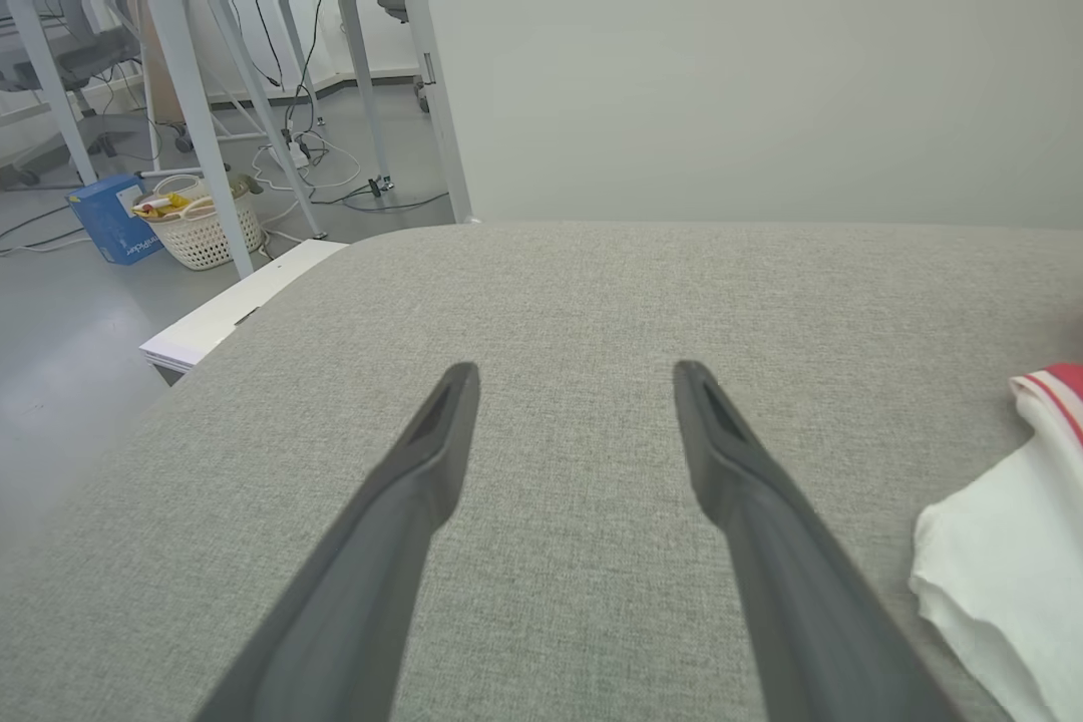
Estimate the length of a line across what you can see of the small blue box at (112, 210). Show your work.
Actual span: about 20.9 cm
Edges: (99, 181), (136, 261)
Span in the image = sqrt((136 - 99)^2 + (261 - 181)^2) = 88 px
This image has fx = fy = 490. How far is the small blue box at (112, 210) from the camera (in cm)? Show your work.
Depth = focal length * actual span / span in the image = 490 * 20.9 / 88 = 116.4 cm
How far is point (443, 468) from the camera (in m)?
0.079
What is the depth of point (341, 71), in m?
2.758
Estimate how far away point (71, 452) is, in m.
0.772
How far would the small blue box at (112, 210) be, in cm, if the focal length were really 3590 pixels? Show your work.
Depth = focal length * actual span / span in the image = 3590 * 20.9 / 88 = 852.6 cm
